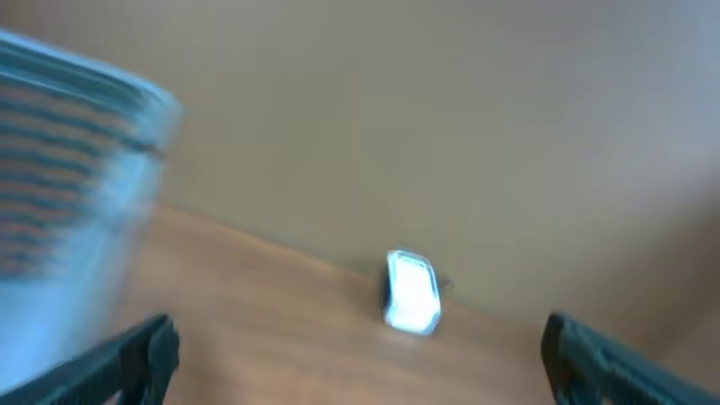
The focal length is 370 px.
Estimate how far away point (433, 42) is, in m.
0.613
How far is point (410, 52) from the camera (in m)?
0.617
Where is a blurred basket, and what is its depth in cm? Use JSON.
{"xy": [69, 169], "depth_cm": 35.7}
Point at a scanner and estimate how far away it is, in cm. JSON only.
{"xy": [413, 293], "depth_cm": 63.9}
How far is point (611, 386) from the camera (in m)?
0.069
